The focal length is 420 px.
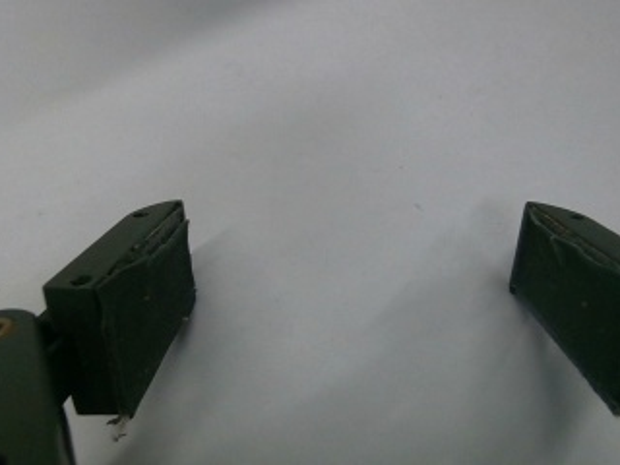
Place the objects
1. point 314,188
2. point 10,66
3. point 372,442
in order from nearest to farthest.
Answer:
point 372,442 < point 314,188 < point 10,66

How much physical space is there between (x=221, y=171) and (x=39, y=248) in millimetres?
50

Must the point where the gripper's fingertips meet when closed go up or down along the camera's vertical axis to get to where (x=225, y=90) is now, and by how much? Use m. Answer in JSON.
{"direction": "up", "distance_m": 0.040}

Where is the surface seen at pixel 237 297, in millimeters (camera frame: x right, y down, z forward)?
(-17, 16, 103)

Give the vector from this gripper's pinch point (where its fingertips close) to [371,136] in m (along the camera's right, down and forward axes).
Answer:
(0.009, -0.024, 0.016)

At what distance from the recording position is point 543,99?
0.129 meters

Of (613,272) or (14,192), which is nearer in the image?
(613,272)

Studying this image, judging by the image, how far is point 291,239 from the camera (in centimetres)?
10.9

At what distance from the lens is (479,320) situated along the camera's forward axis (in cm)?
9.9

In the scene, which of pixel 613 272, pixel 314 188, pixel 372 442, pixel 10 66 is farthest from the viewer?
pixel 10 66

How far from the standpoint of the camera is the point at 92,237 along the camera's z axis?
0.109 meters

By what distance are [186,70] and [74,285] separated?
0.308 feet

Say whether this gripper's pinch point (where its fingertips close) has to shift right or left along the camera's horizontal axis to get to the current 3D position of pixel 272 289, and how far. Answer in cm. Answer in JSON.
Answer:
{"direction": "left", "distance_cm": 1.8}

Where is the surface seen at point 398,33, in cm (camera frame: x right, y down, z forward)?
(3.0, -6.8, 14.2)

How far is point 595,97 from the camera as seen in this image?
0.129 m

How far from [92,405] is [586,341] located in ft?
0.273

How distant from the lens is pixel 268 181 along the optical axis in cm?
11.7

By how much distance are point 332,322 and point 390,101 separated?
71mm

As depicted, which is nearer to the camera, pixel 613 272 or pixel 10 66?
pixel 613 272

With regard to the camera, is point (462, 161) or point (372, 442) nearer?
point (372, 442)

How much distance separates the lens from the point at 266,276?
105mm

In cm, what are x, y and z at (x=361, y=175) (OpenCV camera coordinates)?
(1.4, -1.6, 11.7)

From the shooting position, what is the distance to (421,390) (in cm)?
9.3

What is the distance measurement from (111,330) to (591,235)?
8.3 centimetres

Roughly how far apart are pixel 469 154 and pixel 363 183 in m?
0.033

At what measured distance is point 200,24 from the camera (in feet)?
0.473

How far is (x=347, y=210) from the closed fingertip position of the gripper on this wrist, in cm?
0.5
